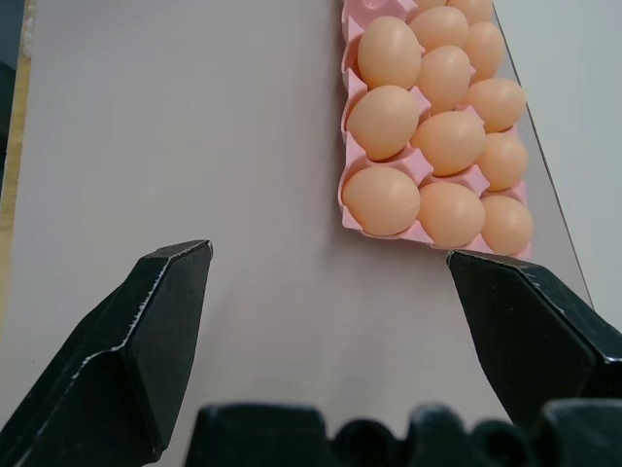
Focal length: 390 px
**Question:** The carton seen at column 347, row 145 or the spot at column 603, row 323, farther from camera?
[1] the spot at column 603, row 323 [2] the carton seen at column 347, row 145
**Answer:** 2

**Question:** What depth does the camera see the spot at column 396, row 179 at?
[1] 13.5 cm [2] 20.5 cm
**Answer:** 2

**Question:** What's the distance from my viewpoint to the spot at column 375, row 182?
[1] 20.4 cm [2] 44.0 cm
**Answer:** 1

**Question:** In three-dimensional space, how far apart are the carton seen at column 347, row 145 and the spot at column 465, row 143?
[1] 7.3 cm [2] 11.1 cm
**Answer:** 1

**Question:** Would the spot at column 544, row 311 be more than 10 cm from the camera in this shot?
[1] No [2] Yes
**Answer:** 1

